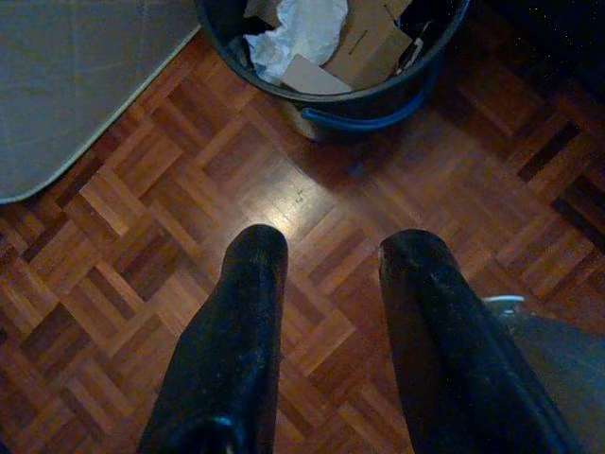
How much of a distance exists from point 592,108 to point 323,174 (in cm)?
47.2

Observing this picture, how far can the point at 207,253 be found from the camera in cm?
69.6

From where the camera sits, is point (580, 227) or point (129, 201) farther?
point (129, 201)

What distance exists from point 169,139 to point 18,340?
48.1cm

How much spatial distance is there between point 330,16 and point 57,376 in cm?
77.7

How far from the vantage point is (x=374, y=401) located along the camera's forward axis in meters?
0.648

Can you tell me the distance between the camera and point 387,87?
380mm

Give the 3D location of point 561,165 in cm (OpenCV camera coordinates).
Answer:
(44.5, -10.1, 64.4)

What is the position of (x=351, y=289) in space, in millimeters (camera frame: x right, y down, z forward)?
(84, 114, 667)

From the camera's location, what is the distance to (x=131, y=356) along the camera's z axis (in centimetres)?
69.7

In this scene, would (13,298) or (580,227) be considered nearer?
(580,227)

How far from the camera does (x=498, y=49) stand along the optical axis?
2.177 feet

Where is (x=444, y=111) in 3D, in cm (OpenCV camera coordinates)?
(25.0, -20.1, 66.8)

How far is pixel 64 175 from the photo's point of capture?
73.2 cm

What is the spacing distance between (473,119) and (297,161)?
12.56 inches

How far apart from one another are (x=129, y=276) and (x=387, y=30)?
0.594 metres

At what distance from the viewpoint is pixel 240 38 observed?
1.710 ft

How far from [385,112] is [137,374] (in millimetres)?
621

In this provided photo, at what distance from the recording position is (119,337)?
70.2 centimetres

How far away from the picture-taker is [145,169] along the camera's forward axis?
0.718m
